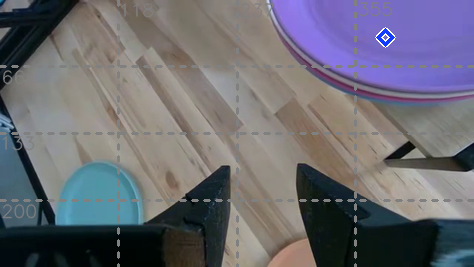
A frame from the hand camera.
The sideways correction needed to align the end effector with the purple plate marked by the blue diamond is 8 cm right.
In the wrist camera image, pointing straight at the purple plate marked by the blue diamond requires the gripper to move up.
